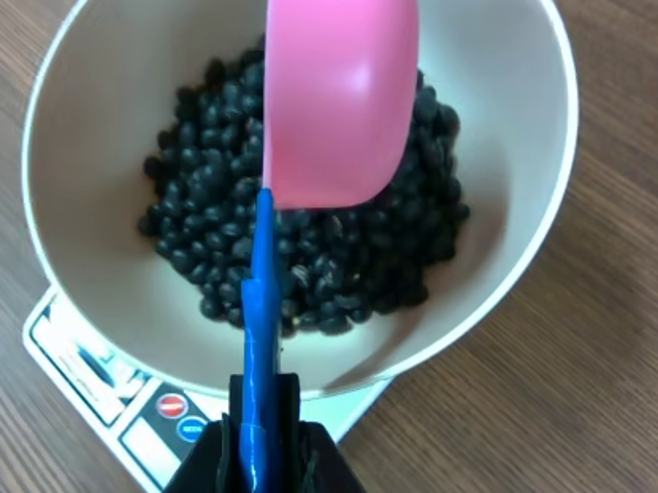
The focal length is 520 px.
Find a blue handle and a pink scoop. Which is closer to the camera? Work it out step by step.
Blue handle: at (260, 457), depth ~ 7.9 cm
Pink scoop: at (341, 16), depth ~ 10.5 cm
Comparison: 7.9 < 10.5
Answer: blue handle
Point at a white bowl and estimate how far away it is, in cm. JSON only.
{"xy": [151, 22], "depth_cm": 19.8}
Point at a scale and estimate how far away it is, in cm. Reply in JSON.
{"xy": [148, 417], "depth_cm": 23.2}
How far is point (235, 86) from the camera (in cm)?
21.0
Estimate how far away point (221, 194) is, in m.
0.200
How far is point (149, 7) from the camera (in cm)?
19.3
